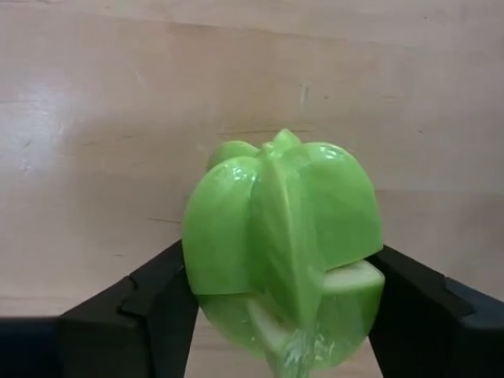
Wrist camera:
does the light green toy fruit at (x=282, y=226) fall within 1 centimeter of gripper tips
No

